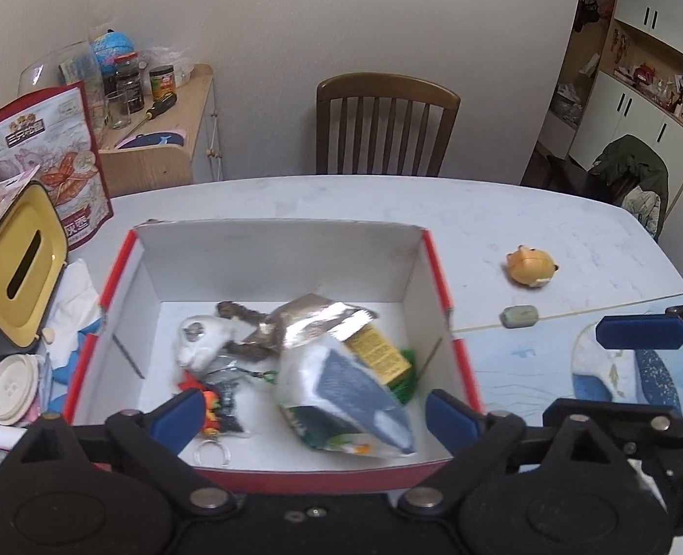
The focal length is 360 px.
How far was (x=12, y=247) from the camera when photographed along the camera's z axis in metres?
0.24

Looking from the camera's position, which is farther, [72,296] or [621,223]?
[621,223]

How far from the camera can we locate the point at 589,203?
0.60 meters

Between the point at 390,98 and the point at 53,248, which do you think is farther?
the point at 390,98

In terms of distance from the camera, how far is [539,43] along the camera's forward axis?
0.91 m

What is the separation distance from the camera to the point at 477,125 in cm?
113.9

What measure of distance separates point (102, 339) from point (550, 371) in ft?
1.38

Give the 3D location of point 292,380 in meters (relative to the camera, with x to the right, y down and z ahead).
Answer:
(-0.030, 0.062, 0.213)

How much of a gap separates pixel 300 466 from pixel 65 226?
15.64 inches

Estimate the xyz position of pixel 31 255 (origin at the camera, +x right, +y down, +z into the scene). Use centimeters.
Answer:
(-32.1, -3.2, 27.8)

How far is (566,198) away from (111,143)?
0.85 metres

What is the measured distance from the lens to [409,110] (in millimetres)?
975

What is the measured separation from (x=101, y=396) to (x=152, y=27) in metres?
0.94

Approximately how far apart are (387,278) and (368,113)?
792mm

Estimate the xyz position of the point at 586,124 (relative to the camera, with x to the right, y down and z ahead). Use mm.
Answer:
(1689, -1082, 1926)

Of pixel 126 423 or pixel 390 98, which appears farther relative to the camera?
pixel 390 98

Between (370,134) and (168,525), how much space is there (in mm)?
1091

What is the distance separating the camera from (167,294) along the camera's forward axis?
1.097 ft

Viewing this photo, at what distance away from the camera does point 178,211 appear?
446 mm

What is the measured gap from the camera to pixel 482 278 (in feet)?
1.38

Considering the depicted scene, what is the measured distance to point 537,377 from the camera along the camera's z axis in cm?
33.1

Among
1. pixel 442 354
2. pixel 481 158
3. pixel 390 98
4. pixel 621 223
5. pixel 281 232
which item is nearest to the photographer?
pixel 442 354

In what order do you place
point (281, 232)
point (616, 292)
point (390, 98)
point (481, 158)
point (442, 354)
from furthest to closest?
point (481, 158)
point (390, 98)
point (616, 292)
point (281, 232)
point (442, 354)
